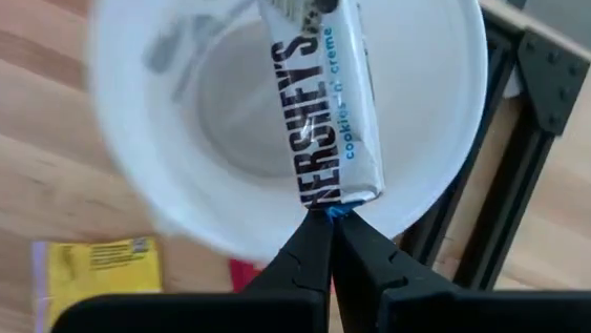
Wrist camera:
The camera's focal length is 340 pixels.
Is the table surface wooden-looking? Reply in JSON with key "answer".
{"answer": "yes"}

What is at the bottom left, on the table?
A yellow packet

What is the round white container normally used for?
It is normally used for holding things.

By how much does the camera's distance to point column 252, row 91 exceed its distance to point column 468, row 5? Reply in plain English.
About 10.1 cm.

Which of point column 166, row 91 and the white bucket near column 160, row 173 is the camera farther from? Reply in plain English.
The farther one is point column 166, row 91.

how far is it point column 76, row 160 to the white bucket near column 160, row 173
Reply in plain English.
That's roughly 13.5 cm.

